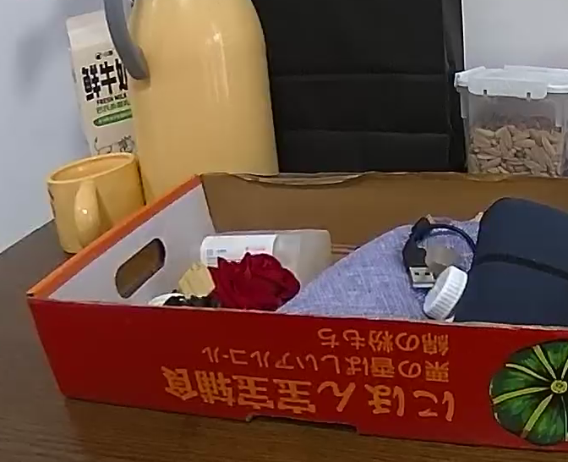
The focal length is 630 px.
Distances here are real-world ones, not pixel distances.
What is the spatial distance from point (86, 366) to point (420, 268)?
0.650 feet

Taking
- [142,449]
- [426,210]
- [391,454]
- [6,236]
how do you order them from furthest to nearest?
[6,236] → [426,210] → [142,449] → [391,454]

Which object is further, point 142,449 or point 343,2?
point 343,2

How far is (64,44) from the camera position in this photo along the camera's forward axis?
2.996 ft

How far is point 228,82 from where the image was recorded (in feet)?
1.888

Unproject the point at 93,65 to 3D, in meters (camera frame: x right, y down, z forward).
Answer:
(-0.221, -0.193, 0.684)

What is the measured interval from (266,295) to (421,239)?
95 mm

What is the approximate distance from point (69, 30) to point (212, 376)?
533 millimetres

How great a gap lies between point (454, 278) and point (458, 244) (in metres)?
0.050

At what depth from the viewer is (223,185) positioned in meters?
0.533

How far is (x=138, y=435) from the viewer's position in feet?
1.069

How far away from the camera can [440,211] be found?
1.556 feet

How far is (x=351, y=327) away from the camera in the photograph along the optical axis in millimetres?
272

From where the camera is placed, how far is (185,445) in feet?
1.027

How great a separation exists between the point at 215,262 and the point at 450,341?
0.207 metres

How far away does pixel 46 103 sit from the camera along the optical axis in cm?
96.8

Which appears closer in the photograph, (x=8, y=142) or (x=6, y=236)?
(x=8, y=142)

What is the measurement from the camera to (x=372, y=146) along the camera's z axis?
661mm

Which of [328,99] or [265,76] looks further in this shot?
[328,99]

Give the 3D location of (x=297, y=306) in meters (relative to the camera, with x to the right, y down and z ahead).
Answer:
(0.006, 0.037, 0.310)

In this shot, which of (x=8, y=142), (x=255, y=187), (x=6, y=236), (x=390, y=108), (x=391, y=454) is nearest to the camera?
(x=391, y=454)

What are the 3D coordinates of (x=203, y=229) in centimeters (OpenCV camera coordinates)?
(-6.9, -0.2, 53.7)

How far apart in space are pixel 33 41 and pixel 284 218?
658 millimetres
